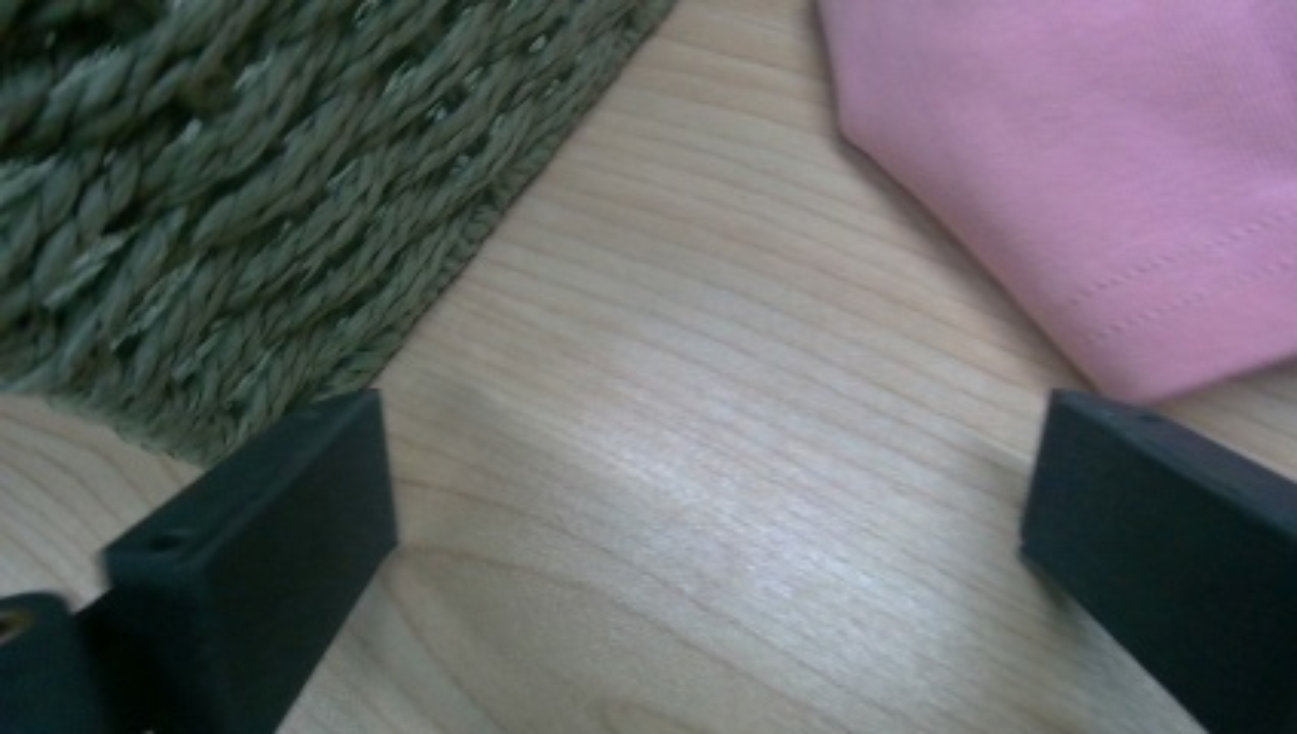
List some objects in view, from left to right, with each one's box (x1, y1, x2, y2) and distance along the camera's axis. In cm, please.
green woven basket: [0, 0, 673, 462], 7.5 cm
pink cloth: [820, 0, 1297, 401], 9.5 cm

